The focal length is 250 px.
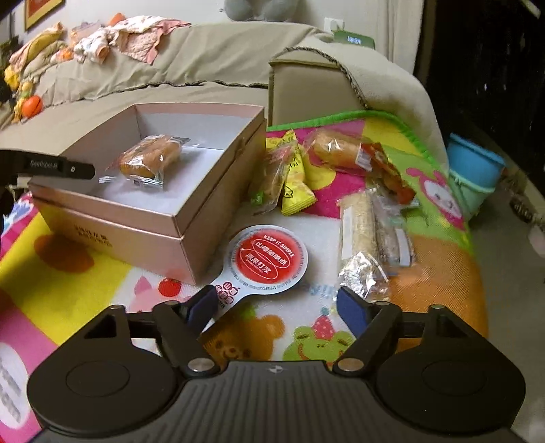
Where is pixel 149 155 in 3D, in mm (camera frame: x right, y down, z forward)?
(-136, -79, 240)

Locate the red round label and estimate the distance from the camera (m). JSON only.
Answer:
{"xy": [269, 258], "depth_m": 0.178}

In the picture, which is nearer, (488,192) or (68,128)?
(68,128)

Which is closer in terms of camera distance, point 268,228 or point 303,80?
point 268,228

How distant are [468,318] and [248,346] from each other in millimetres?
179

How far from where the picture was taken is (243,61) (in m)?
0.798

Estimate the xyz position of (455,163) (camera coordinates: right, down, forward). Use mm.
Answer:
(721, -264, 811)

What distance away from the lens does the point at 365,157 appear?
0.260 meters

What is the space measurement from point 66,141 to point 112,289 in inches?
28.23

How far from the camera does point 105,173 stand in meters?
0.257

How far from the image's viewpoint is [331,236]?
0.217 m

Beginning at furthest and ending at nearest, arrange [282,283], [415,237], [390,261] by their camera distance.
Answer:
[415,237]
[390,261]
[282,283]

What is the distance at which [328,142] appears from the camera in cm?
27.2

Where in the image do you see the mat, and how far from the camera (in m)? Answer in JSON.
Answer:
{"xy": [439, 258], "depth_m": 0.202}

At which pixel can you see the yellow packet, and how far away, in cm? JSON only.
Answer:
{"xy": [296, 184], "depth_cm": 23.1}

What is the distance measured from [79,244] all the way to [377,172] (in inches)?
12.30

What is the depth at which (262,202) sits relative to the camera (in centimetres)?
22.4

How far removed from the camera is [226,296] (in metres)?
0.158

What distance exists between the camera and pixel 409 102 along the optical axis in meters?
0.296

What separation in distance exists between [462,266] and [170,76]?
3.752ft

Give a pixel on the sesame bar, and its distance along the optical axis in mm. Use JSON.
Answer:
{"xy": [360, 231], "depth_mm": 182}
